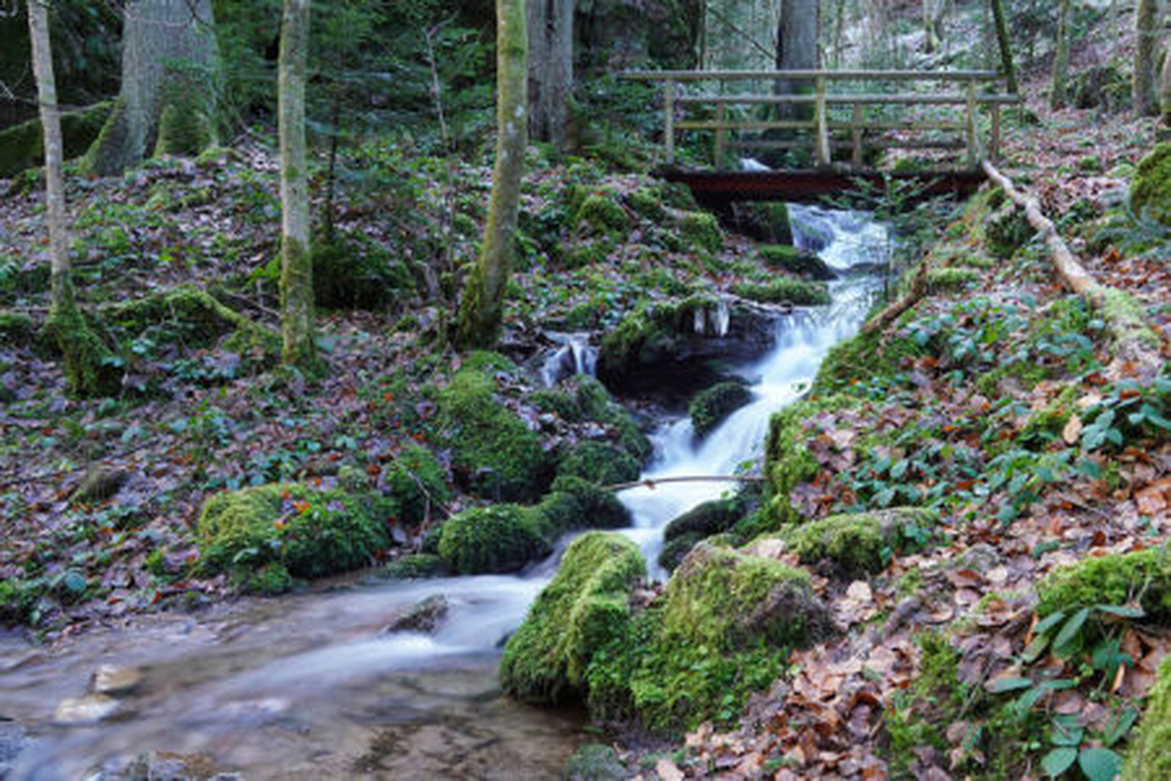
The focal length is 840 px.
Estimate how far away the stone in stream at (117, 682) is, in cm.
487.3
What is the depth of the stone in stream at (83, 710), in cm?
458.6
